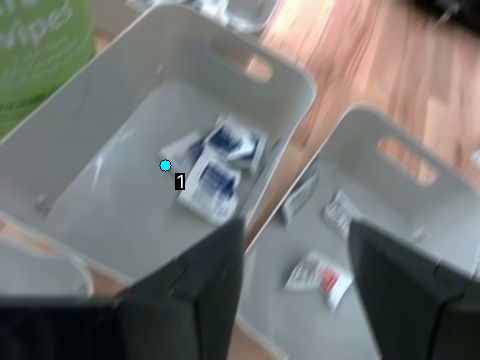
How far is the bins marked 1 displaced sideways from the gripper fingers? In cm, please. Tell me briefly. Maybe 10.0 cm left.
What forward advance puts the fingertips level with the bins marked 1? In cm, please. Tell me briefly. Something like 16.3 cm.
